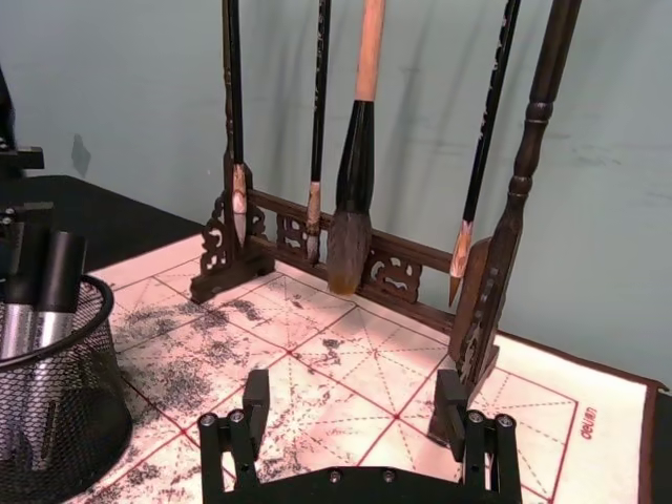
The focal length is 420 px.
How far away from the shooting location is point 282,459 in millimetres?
251

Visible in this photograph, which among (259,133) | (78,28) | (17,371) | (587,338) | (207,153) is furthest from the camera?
(78,28)

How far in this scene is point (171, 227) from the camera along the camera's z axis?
57.1cm

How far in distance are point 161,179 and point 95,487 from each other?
0.48m

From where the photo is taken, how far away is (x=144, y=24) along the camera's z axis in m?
0.54

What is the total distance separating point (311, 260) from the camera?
354 mm

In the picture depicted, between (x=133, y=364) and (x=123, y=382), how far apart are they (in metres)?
0.02

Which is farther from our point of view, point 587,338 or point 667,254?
point 587,338

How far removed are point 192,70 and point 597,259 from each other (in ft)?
1.63

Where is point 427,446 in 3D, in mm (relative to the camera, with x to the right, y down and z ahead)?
(61, 125, 265)

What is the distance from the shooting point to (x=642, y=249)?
1.020 ft

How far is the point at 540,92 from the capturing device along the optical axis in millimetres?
213

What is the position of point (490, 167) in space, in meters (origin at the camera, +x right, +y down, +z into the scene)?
(0.137, -0.074, 0.357)

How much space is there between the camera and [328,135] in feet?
1.44

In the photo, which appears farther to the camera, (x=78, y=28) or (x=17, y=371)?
(x=78, y=28)

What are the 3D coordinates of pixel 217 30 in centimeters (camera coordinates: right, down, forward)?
(-13.5, -25.9, 47.9)

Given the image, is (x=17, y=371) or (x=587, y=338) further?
(x=587, y=338)

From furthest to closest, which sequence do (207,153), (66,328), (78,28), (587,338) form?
(78,28) > (207,153) > (587,338) > (66,328)

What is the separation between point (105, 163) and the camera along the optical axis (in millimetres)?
702

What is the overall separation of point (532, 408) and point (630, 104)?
0.750 feet

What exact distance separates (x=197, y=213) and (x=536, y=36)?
0.47m

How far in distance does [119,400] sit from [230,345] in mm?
107

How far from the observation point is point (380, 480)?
4.12 inches
